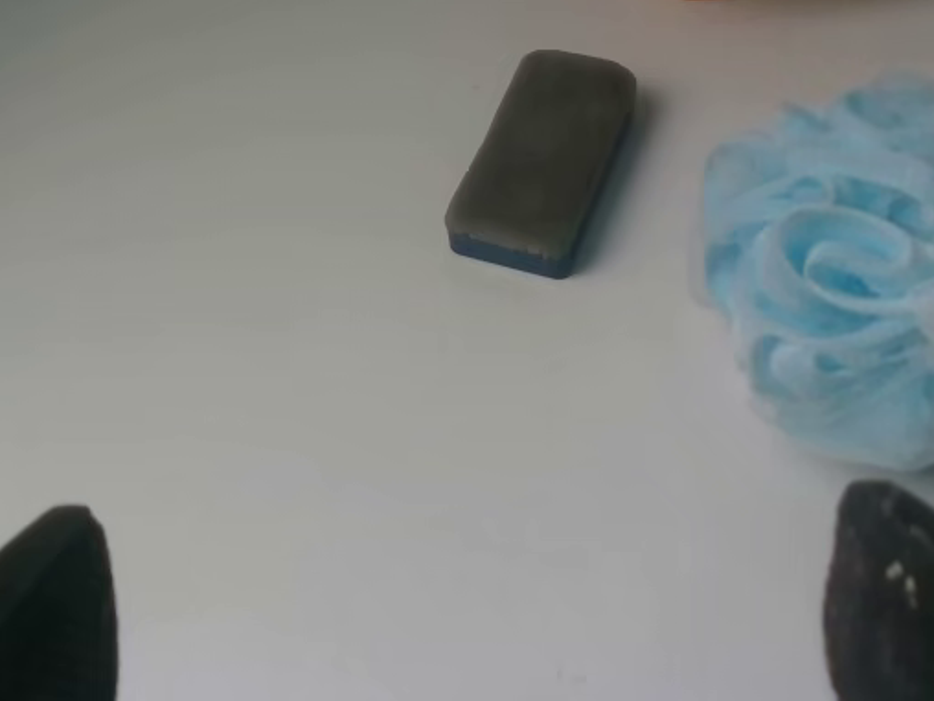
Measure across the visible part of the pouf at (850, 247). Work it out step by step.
Real size ≈ 12.2 cm
Endpoints: (850, 91), (850, 459)
Size in pixels = 459 − 91 = 368 px
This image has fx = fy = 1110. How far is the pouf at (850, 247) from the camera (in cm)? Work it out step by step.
Depth = focal length × real size / size in pixels = 1110 × 12.2 / 368 = 36.8 cm
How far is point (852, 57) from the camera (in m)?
0.532
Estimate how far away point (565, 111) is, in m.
0.501
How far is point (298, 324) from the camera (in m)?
0.475
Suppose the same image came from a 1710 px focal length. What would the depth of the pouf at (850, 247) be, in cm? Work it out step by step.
Depth = focal length × real size / size in pixels = 1710 × 12.2 / 368 = 56.7 cm
